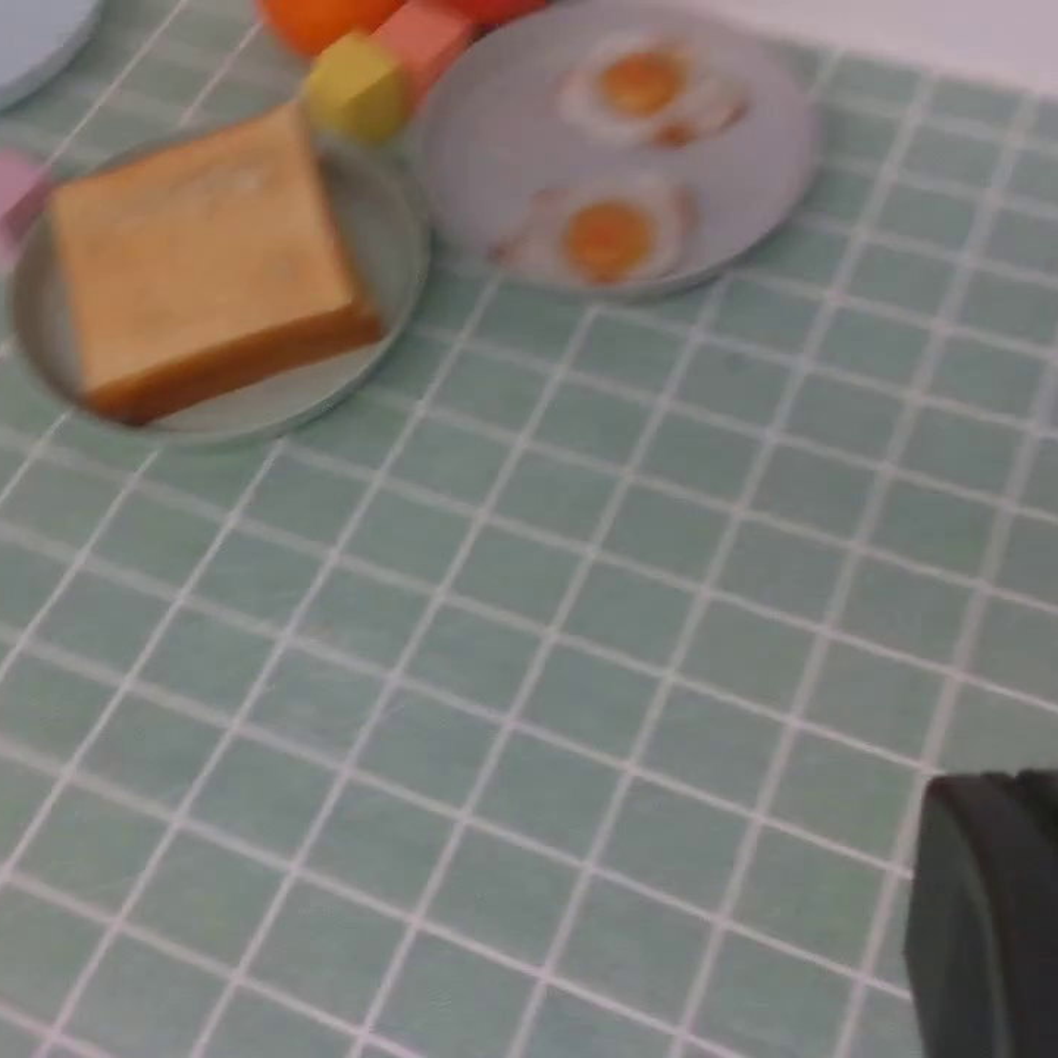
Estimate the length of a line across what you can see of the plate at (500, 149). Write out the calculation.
Physical span ≈ 18.6 cm
Opposite edges: (424, 107), (804, 191)
Apparent span = √((804 − 424)² + (191 − 107)²) = 389 px
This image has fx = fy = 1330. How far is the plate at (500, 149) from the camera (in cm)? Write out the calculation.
Distance = focal length × physical span ÷ apparent span = 1330 × 18.6 ÷ 389 = 63.6 cm
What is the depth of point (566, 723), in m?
0.494
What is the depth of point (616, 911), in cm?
45.6
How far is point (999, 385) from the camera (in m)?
0.557
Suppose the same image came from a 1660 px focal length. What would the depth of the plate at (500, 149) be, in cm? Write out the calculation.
Distance = focal length × physical span ÷ apparent span = 1660 × 18.6 ÷ 389 = 79.4 cm
